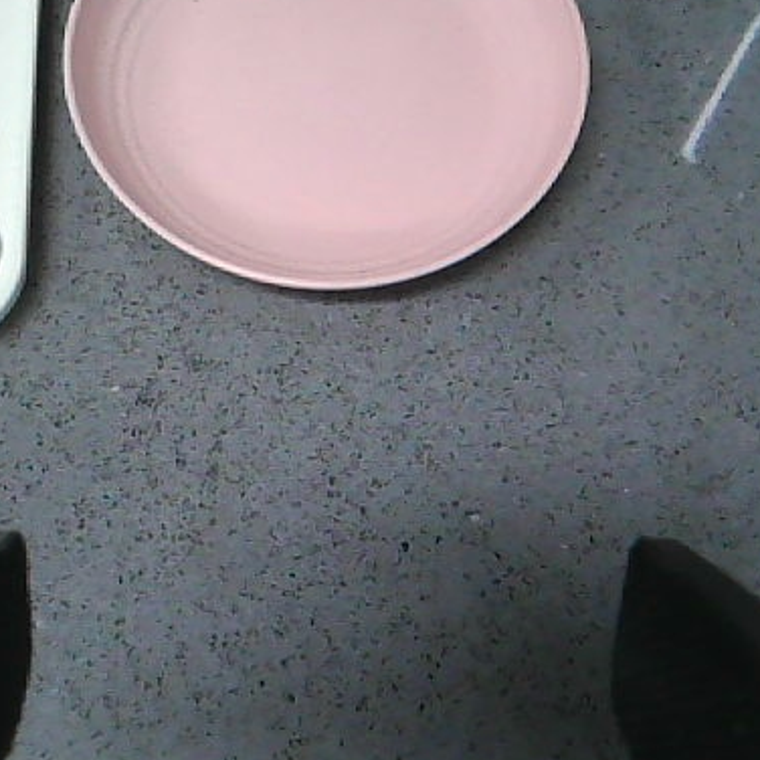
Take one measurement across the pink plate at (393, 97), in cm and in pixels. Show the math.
Physical span: about 19.3 cm
Edge pixels: (69, 97), (585, 97)
Span in the image = 585 - 69 = 516 px
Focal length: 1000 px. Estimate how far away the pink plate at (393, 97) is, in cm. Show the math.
Distance = focal length * physical span / span in the image = 1000 * 19.3 / 516 = 37.4 cm
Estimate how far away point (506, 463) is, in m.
0.354
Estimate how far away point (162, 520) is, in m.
0.344
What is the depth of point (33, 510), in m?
0.344
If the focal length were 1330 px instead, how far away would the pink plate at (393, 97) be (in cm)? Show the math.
Distance = focal length * physical span / span in the image = 1330 * 19.3 / 516 = 49.7 cm
